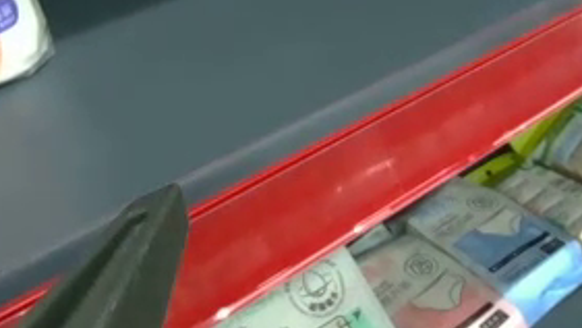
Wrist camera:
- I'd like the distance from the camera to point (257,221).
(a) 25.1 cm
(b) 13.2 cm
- (a)
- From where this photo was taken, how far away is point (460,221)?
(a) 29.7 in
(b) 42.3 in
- (a)
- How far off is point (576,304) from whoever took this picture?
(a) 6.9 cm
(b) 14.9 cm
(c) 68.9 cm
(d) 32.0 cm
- (c)
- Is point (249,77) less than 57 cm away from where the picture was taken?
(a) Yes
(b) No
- (a)
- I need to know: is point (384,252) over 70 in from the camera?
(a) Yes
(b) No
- (b)
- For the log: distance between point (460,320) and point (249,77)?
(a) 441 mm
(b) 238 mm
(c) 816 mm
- (a)
